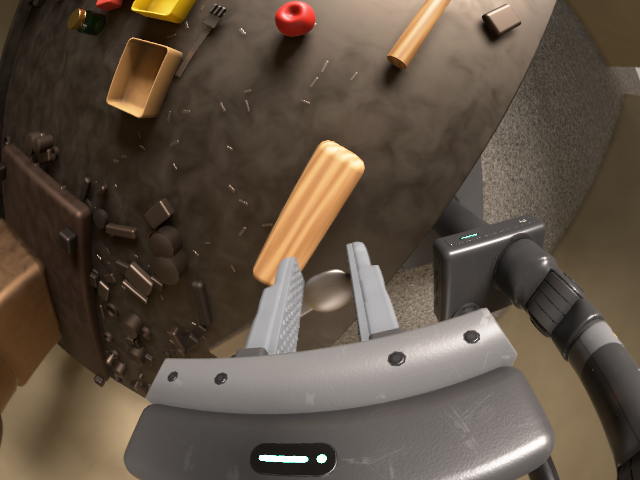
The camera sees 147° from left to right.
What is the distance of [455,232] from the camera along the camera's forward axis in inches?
29.35

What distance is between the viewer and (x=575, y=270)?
1137mm

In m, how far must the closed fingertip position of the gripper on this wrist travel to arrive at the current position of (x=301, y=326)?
0.443

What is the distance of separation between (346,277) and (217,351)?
0.135 m

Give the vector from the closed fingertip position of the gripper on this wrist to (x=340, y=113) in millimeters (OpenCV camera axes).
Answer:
(30, -215, 207)

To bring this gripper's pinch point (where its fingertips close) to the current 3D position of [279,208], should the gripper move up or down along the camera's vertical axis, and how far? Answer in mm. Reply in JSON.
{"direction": "up", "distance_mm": 70}

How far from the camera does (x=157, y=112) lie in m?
0.343

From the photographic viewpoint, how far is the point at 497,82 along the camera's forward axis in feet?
1.025

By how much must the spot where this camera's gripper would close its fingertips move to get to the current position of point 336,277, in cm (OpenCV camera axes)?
(0.7, 0.7, -1.1)

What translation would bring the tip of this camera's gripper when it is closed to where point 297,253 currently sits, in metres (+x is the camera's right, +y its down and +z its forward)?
(-0.037, 0.006, 0.231)

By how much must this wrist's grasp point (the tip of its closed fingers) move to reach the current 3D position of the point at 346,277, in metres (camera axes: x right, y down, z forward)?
(0.013, 0.007, -0.010)

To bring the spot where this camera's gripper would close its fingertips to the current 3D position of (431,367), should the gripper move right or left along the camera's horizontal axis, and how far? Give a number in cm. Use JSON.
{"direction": "right", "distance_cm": 2.4}

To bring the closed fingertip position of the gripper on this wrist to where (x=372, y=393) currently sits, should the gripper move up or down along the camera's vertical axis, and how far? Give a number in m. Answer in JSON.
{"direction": "down", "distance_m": 0.021}

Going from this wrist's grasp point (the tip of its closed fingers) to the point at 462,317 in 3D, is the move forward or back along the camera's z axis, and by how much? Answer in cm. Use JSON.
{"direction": "back", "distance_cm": 9.4}

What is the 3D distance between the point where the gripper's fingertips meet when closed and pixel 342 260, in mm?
325

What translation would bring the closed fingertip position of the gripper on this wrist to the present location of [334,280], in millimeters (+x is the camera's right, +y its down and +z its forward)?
(6, 9, -10)

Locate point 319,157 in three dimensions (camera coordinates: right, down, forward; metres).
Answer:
(-0.001, -0.111, 0.324)

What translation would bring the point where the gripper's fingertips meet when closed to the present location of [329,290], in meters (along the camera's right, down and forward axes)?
(0.003, 0.015, -0.008)
